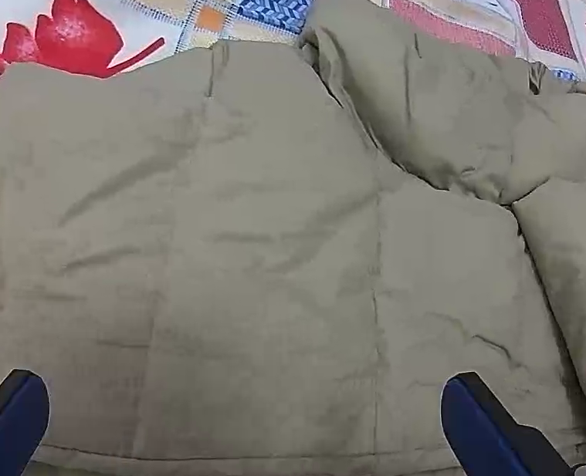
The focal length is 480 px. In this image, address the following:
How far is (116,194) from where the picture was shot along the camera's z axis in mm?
186

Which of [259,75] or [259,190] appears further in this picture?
[259,75]

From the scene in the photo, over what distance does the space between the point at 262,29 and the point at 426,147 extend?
0.146 meters

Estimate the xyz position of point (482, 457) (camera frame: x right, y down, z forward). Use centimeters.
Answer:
(4.1, 4.6, 8.8)

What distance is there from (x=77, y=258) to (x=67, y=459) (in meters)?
0.078

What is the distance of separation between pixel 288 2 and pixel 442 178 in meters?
0.180

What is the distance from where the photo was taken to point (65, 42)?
0.823ft

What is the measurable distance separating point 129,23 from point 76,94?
0.107 metres

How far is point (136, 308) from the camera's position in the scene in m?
0.173

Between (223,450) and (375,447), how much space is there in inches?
2.62

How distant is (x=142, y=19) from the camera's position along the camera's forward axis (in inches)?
10.97

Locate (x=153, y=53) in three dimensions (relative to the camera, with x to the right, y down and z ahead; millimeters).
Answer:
(-86, -116, 274)

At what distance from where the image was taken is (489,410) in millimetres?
92

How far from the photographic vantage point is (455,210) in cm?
26.2

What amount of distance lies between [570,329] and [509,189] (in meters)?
0.098

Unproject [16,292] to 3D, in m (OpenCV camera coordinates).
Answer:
(-0.108, 0.022, 0.164)

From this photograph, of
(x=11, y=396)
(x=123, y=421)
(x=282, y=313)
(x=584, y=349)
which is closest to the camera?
(x=11, y=396)

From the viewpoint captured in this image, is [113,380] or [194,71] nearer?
[113,380]

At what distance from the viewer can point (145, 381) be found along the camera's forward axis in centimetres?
16.3

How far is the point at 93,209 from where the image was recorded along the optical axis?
0.181m

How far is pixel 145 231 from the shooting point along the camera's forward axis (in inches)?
7.32

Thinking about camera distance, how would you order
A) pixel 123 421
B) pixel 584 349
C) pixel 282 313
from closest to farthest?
1. pixel 123 421
2. pixel 282 313
3. pixel 584 349

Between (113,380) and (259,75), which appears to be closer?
(113,380)
